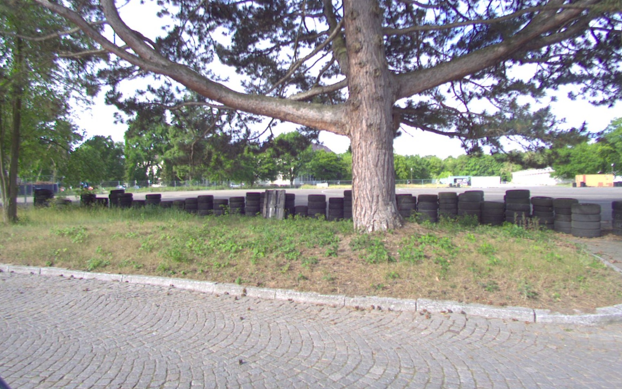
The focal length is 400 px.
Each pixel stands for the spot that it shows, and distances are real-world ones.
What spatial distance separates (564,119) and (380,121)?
3890 millimetres

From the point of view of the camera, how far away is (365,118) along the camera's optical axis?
767cm

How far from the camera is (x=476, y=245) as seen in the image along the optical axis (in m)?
6.82

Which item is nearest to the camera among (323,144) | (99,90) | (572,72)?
(572,72)

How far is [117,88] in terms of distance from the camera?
1250 centimetres

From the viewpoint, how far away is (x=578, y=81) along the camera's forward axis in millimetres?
11378

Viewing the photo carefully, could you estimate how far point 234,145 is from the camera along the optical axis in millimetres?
13635

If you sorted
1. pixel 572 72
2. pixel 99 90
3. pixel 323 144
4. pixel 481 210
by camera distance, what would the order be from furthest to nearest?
pixel 323 144 > pixel 481 210 > pixel 99 90 > pixel 572 72

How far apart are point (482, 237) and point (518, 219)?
4690 millimetres

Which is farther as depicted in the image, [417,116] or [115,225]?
[115,225]

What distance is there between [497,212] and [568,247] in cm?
463

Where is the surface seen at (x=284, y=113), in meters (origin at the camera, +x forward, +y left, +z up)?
(8.99, 0.60, 1.77)

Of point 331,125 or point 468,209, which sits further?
point 468,209

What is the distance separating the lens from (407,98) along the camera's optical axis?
8530 millimetres

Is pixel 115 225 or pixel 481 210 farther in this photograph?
pixel 481 210

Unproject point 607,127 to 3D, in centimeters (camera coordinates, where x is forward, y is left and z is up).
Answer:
(805, -591, 130)

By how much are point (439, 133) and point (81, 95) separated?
34.7ft

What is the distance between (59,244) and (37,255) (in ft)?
2.90

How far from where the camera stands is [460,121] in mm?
9564

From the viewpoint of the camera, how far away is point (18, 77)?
9.68m

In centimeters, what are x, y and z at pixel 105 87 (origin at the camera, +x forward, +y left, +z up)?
(1177, 616, 311)

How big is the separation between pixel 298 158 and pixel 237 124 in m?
2.77

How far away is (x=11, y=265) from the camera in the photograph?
25.0ft
